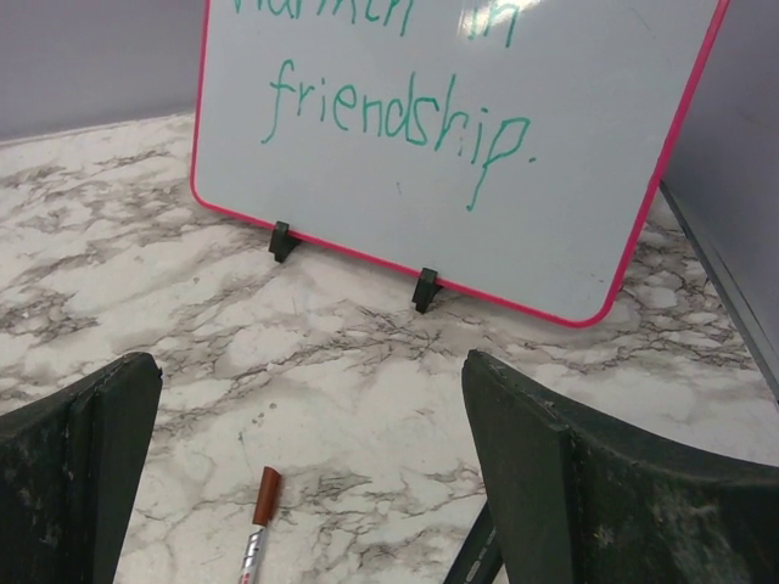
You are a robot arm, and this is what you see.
Along where the gripper points, the separation between its tips and the whiteboard at pixel (447, 133) is 28.4 centimetres.
Relative to the jaws, the side-to-side position of the marker at pixel (272, 477) is 3.5 centimetres left.
The approach depth from the fingertips to the marker at pixel (272, 477) is about 6.7 centimetres.
